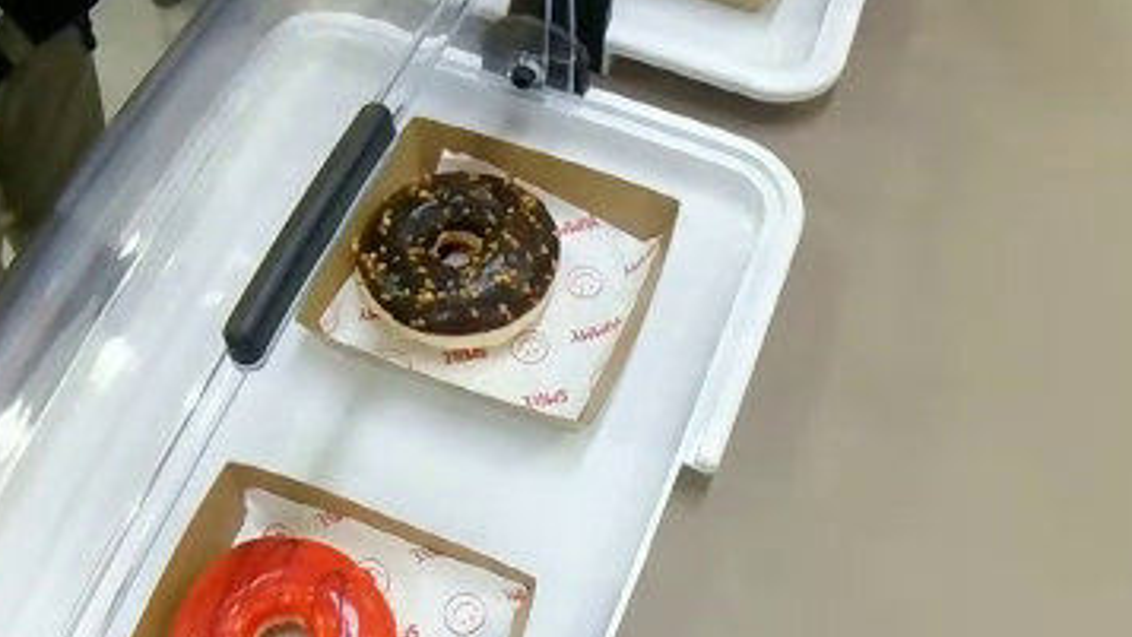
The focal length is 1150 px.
Of the red glazed donut at <274, 584> and the chocolate donut at <455, 255>, the one sitting further away is the chocolate donut.
To fit around the chocolate donut at <455, 255>, the fingers should spread 9 centimeters.
